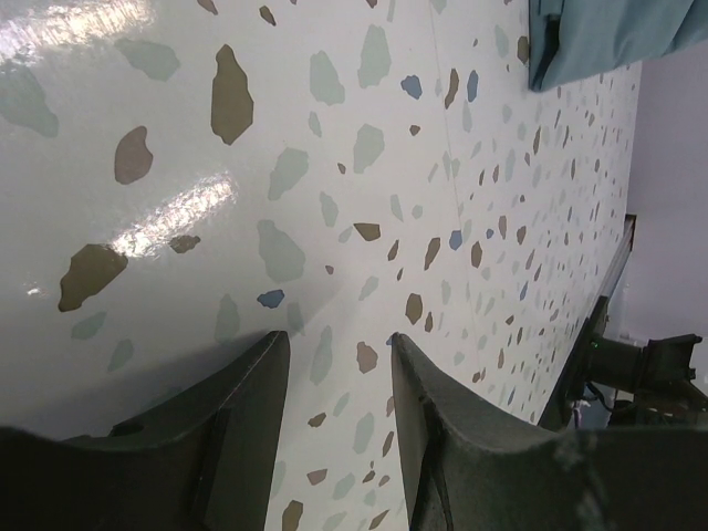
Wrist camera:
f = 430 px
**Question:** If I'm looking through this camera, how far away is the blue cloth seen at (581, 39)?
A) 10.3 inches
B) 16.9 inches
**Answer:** A

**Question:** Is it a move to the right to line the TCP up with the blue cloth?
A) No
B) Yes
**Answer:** B

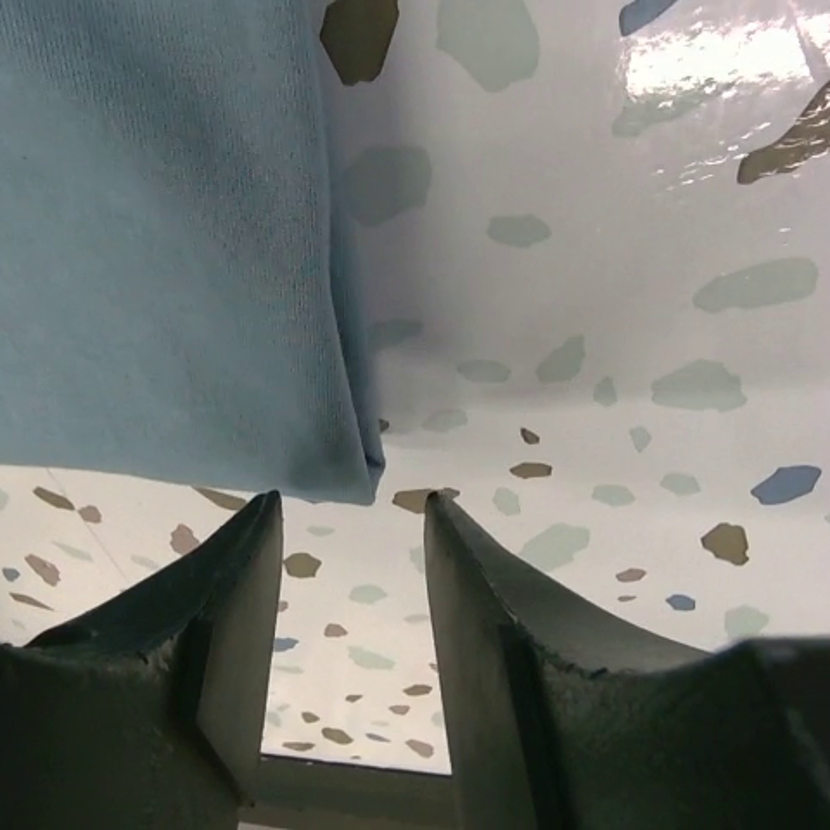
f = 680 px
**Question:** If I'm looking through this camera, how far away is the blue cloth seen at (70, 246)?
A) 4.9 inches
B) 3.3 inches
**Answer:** A

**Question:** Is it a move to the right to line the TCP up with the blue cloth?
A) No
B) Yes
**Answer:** A

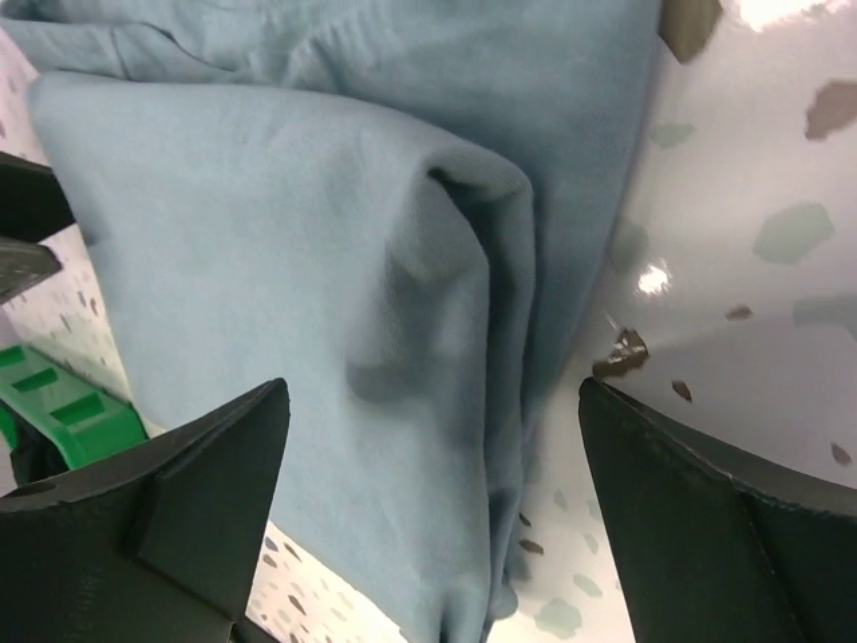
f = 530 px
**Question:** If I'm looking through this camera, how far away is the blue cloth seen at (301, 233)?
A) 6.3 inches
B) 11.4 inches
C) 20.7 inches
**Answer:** A

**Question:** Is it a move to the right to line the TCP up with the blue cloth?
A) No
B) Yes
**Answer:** A

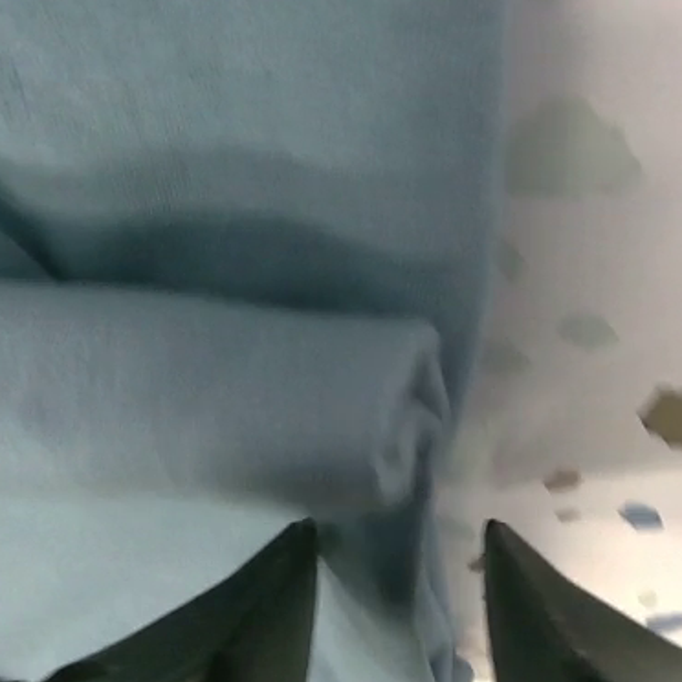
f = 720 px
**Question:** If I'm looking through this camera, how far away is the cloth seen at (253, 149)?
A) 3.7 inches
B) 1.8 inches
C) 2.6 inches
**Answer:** A

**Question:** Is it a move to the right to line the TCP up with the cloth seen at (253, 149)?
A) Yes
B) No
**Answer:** B

